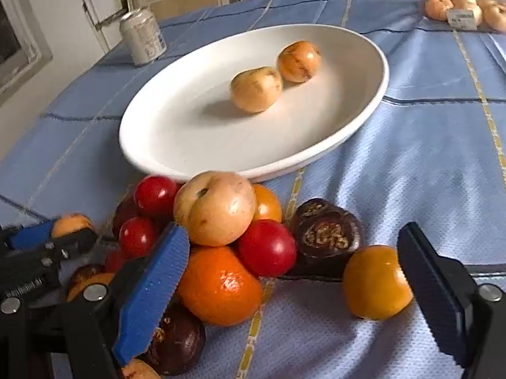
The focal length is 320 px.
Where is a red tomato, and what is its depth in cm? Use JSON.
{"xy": [266, 247], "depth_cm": 15.4}
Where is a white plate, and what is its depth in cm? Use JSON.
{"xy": [181, 128], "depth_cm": 30.4}
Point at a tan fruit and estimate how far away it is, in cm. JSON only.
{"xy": [216, 204], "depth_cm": 14.8}
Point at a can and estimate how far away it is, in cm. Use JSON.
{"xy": [140, 31], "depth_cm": 45.9}
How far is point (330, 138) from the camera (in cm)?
20.4
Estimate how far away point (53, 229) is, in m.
0.204
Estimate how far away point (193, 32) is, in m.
0.563
